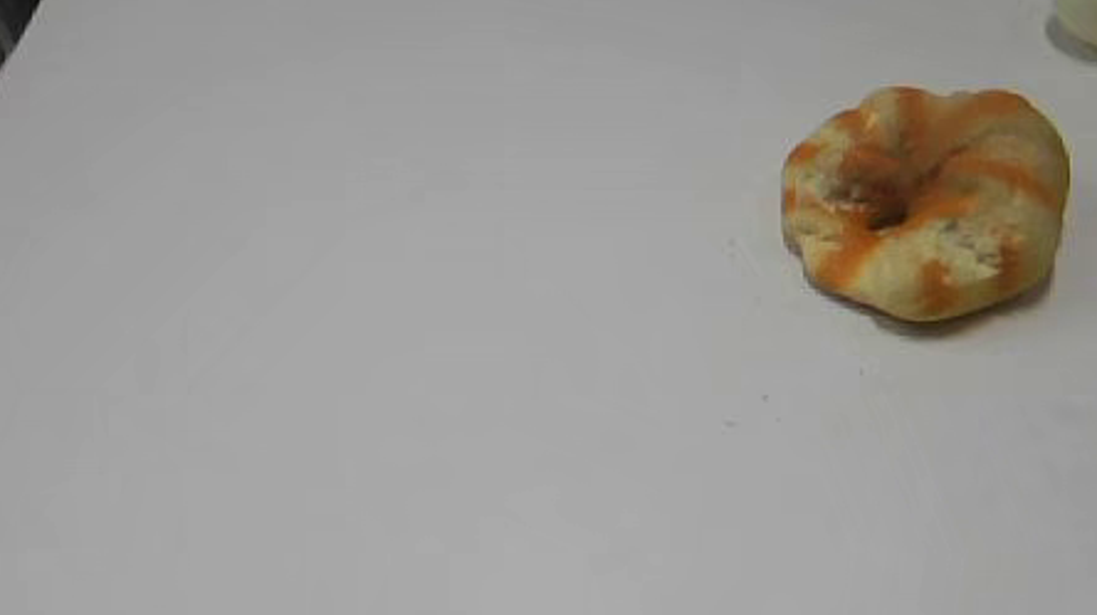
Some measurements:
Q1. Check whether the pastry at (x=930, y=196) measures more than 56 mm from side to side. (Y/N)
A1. Y.

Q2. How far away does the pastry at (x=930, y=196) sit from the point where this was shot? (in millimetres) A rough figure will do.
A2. 412 mm.

